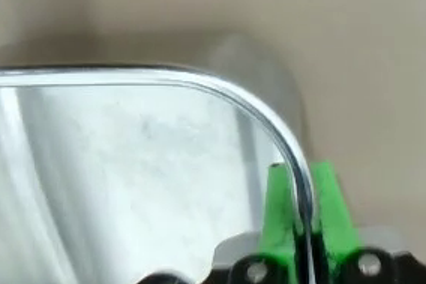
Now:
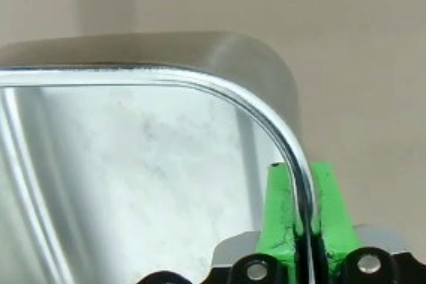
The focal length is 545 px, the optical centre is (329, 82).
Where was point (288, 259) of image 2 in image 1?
on the gripper
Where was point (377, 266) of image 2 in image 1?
on the gripper
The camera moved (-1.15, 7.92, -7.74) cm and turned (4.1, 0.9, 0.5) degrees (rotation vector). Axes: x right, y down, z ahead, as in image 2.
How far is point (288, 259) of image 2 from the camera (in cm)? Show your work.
Match in image 1: it moves with the camera, so can't triangulate
Estimated depth ~ 11.1 cm
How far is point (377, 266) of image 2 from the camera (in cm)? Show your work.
Match in image 1: it moves with the camera, so can't triangulate
Estimated depth ~ 10.6 cm
